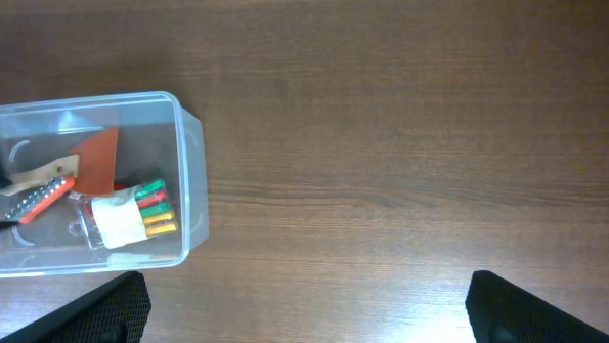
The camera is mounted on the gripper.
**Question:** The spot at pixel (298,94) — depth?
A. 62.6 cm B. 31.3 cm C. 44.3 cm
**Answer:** C.

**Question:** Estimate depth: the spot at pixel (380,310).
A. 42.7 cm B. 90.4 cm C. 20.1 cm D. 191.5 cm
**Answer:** A.

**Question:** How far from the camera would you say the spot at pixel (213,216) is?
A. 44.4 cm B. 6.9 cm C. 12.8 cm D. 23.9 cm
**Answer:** A.

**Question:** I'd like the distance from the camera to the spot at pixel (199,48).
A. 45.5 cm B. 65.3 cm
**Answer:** A.

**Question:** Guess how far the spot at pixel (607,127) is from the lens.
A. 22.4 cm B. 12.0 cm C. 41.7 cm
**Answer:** C.

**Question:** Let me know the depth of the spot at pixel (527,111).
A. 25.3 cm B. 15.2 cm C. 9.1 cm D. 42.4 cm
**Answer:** D.

